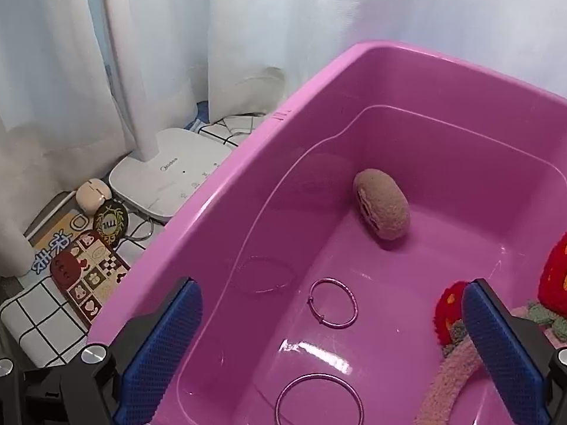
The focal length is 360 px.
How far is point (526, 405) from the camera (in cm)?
6.3
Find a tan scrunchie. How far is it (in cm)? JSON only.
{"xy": [383, 205], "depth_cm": 35.6}
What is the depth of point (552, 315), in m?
0.191
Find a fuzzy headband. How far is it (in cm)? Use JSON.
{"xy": [442, 408], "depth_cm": 24.6}
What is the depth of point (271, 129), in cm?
20.8
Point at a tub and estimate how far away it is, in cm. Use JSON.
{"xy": [239, 178], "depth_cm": 18.2}
